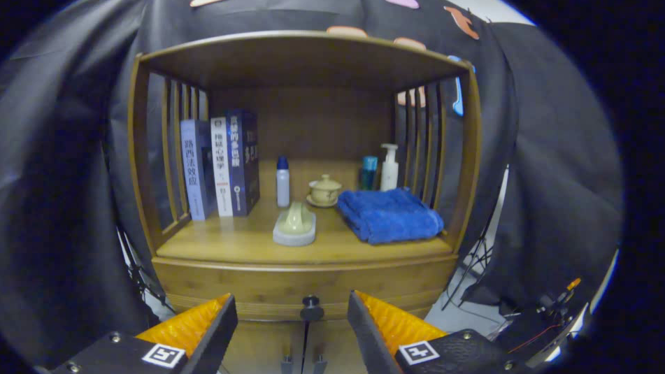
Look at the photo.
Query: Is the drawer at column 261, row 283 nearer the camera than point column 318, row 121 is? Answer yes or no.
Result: Yes.
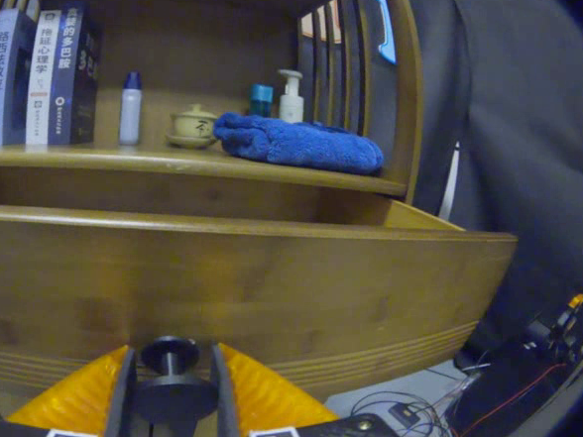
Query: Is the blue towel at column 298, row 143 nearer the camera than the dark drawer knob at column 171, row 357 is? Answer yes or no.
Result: No.
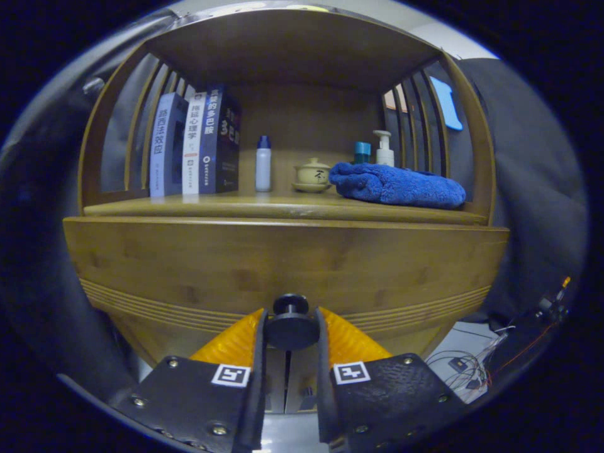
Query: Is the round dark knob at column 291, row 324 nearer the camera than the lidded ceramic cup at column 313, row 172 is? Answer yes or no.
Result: Yes.
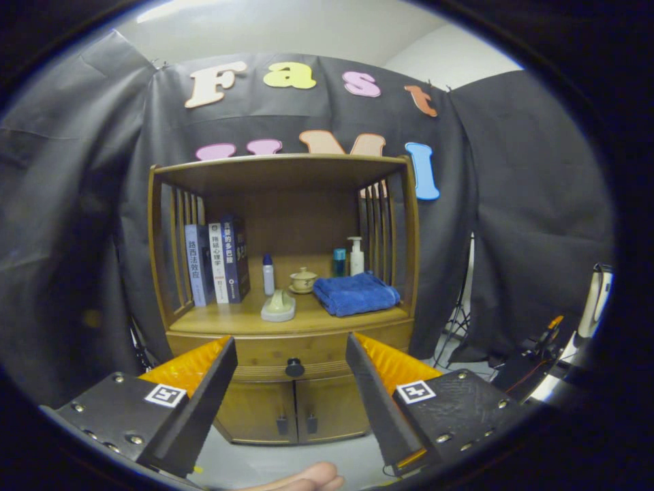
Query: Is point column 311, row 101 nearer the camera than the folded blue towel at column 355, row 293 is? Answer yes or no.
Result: No.
